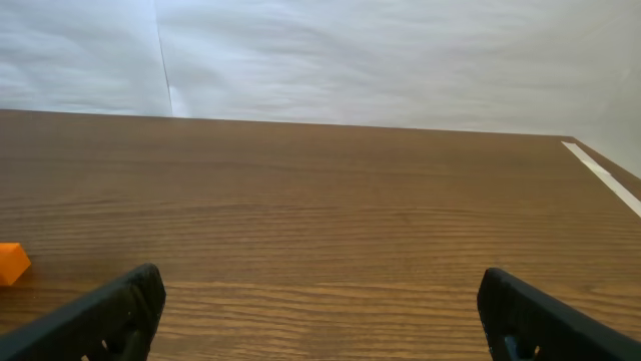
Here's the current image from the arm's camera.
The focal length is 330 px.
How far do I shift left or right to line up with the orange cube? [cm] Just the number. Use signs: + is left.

27.4

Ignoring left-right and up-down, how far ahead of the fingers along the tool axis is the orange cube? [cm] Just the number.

14.9

